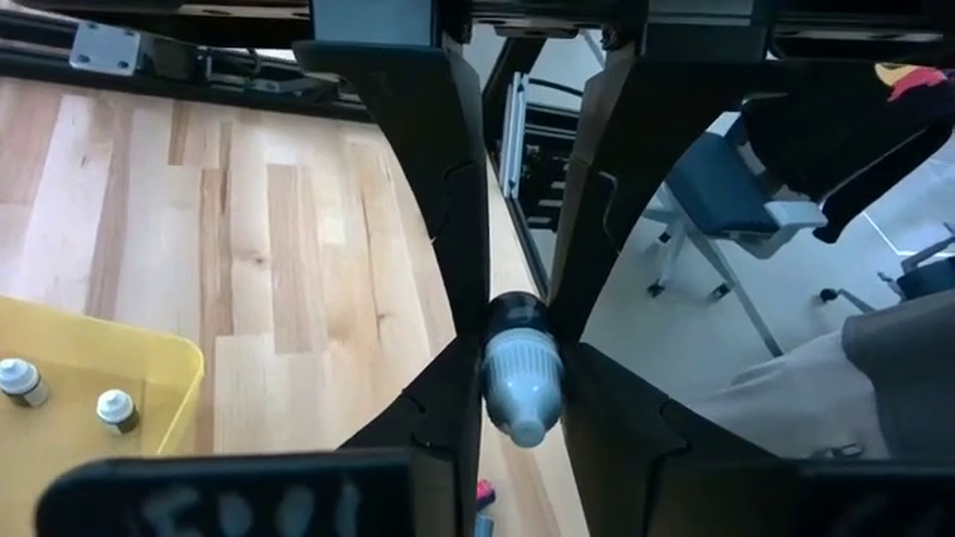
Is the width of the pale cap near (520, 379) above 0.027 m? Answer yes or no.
No.
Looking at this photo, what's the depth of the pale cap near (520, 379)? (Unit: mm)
89 mm.
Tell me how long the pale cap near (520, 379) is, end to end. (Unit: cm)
2.3 cm.
